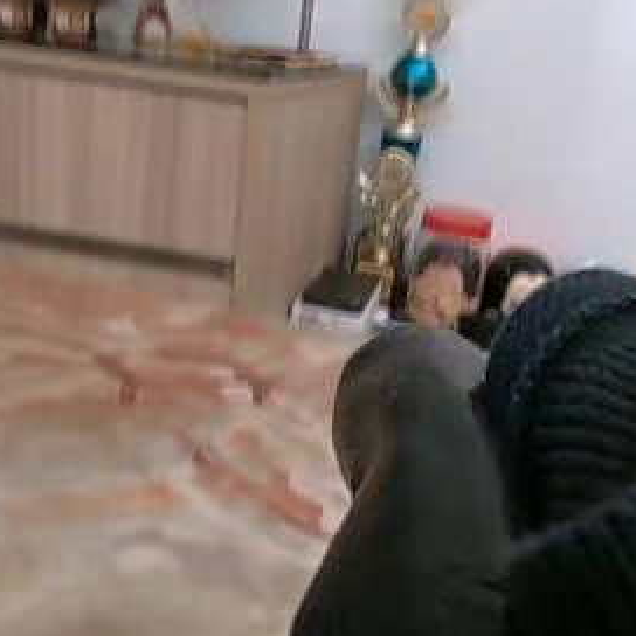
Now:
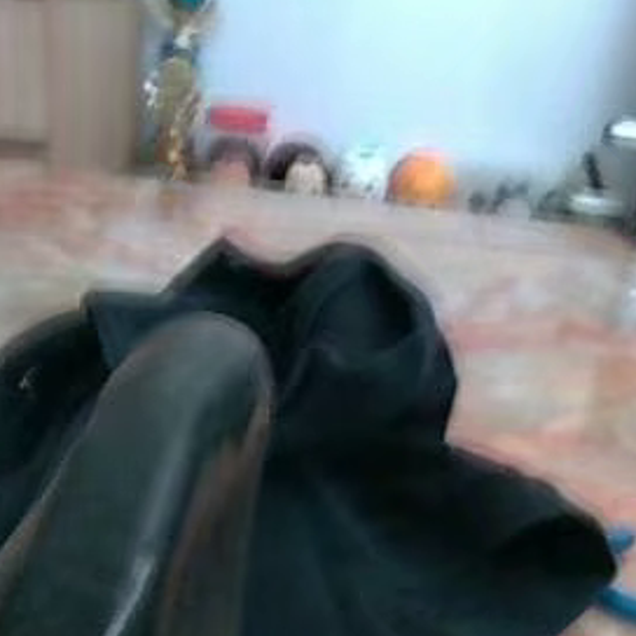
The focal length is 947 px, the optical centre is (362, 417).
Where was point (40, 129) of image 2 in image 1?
[227, 245]
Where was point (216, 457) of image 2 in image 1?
on the gripper
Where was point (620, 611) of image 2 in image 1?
out of view
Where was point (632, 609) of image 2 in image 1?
out of view
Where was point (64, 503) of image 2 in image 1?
on the gripper
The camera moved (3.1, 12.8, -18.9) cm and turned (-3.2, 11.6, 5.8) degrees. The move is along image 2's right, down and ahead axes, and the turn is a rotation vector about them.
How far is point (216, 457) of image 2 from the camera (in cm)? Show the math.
Match in image 1: it moves with the camera, so can't triangulate
Depth ≈ 7.3 cm
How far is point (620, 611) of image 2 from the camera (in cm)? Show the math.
Match in image 1: out of view, so can't triangulate
Depth ≈ 31.6 cm
